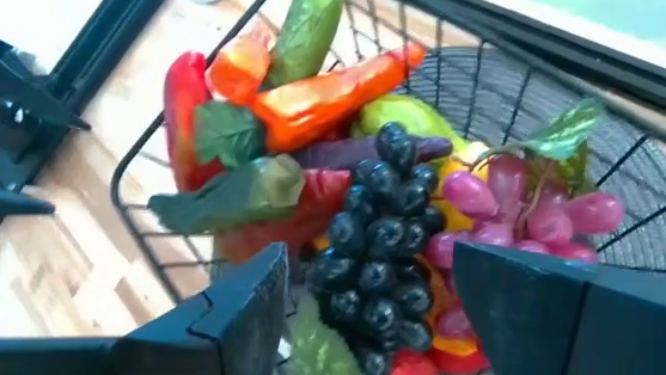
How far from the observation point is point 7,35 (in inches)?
24.32

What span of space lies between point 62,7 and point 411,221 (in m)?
0.66

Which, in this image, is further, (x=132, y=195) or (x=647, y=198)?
(x=132, y=195)

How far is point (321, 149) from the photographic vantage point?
0.820 ft

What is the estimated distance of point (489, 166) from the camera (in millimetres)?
181

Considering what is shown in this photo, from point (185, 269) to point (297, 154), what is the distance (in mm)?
200

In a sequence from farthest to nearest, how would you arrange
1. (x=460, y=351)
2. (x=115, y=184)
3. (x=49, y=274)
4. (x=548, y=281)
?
1. (x=49, y=274)
2. (x=115, y=184)
3. (x=460, y=351)
4. (x=548, y=281)

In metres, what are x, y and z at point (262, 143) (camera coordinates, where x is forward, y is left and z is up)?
(0.247, 0.045, 0.028)

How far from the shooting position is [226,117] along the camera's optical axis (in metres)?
0.23

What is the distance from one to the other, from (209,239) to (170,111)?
16.4cm

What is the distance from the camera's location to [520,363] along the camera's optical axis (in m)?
0.07

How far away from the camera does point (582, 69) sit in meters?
0.28

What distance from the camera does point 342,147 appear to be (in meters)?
0.24

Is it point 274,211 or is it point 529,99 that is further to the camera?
point 529,99

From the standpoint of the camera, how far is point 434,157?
23.3 cm

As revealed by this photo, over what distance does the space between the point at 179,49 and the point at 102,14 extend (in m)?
0.14

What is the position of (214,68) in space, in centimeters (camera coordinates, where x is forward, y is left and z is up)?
(23.3, 7.1, 7.1)
